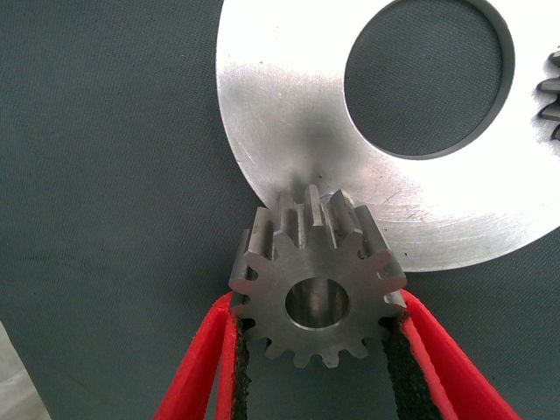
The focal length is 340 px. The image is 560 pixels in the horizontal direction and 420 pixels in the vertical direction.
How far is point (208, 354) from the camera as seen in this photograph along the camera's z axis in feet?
0.242

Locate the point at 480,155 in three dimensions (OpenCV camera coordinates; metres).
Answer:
(0.066, -0.020, 0.111)

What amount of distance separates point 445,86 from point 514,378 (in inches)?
5.04

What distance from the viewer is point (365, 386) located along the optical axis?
0.158 metres

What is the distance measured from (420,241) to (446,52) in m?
0.064

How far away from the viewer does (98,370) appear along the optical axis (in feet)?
0.603

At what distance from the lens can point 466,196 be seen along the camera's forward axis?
0.383 feet

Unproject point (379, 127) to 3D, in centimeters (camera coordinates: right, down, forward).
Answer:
(3.4, -3.1, 11.8)

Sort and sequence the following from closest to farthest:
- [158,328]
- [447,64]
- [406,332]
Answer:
[406,332], [447,64], [158,328]

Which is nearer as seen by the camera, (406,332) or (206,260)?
(406,332)

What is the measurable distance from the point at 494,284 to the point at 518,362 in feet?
0.135

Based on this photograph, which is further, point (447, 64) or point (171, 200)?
point (171, 200)

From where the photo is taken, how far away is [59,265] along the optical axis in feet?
0.531

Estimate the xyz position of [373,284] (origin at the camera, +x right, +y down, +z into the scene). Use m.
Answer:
(0.021, 0.015, 0.076)

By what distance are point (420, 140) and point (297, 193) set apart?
0.047 meters

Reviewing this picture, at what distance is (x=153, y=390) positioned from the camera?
0.183 meters

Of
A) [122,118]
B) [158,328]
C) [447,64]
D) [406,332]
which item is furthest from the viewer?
[158,328]

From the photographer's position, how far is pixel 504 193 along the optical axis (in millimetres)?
114

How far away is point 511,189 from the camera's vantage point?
11.3 cm

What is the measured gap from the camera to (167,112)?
0.418 ft

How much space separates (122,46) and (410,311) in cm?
12.9

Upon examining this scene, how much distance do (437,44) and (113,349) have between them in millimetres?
199

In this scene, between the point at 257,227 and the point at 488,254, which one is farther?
the point at 488,254
